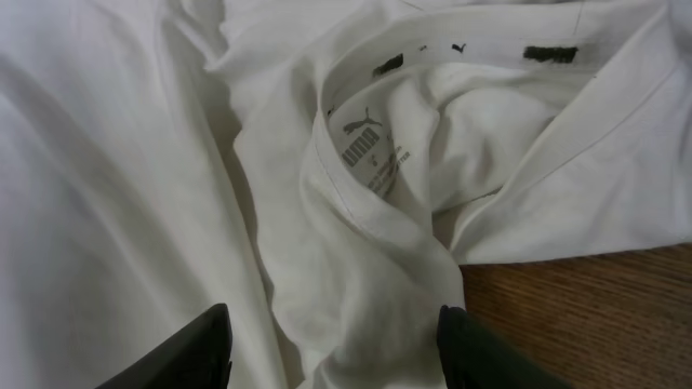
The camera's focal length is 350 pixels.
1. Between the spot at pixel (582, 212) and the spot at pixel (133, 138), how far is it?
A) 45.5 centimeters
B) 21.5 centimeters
B)
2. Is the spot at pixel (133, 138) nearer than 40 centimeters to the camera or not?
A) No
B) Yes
B)
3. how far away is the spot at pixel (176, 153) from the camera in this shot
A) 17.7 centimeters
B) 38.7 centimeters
A)
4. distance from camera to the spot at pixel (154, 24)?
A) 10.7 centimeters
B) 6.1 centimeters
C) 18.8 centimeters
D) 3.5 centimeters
C)
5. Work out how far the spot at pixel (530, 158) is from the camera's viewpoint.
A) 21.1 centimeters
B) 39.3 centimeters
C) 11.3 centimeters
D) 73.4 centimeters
C)
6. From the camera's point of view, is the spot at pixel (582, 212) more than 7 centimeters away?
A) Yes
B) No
A)
